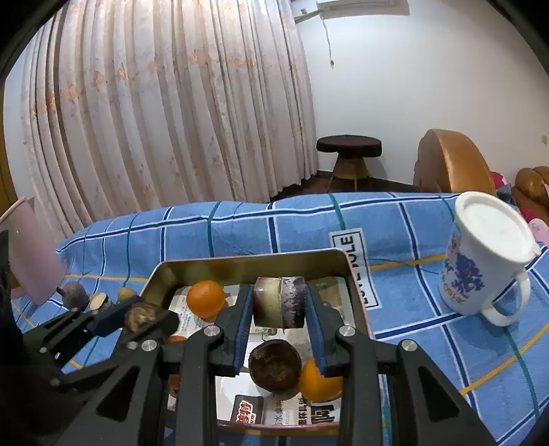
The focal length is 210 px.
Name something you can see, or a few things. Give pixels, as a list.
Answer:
- pink jug [29, 261]
- white lidded mug [487, 261]

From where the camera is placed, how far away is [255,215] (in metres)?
0.24

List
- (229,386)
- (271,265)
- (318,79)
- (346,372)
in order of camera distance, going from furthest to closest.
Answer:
(318,79) > (271,265) > (229,386) > (346,372)

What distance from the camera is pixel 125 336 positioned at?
97mm

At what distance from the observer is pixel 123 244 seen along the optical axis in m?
0.27

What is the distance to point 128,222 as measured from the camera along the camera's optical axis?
0.29 metres

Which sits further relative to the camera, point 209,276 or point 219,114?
point 219,114

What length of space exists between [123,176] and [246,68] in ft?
3.88

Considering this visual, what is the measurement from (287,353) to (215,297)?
3.62 inches

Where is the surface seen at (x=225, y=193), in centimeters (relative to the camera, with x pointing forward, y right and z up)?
(136.5, -34.3, 28.8)

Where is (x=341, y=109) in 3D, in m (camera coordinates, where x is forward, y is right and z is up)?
(1.914, 0.703, 1.371)

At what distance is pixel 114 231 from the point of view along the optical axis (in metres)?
0.28

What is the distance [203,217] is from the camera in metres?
0.26

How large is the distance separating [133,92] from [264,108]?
1078 mm

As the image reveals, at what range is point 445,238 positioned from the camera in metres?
0.20

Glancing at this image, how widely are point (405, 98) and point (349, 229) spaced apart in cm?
221.5

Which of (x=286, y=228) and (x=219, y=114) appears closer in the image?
(x=286, y=228)

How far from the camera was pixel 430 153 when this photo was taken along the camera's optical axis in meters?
1.01
